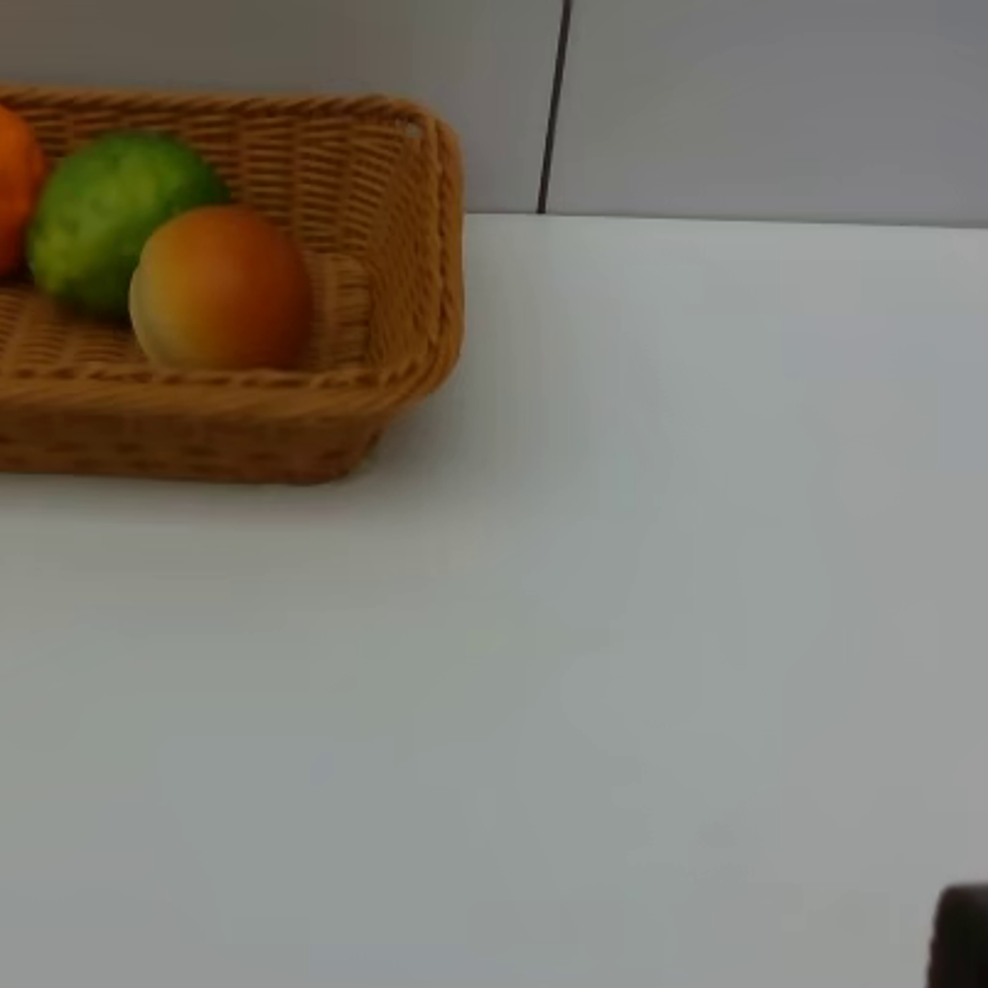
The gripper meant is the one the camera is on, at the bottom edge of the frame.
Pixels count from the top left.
lateral correction for the red-orange fruit (cm; count right as positive) = -3
fingertips to the red-orange fruit along approach axis (cm) = 43
fingertip approach offset of the light tan basket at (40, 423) (cm) = 41
the light tan basket side relative to gripper (left/right) = left
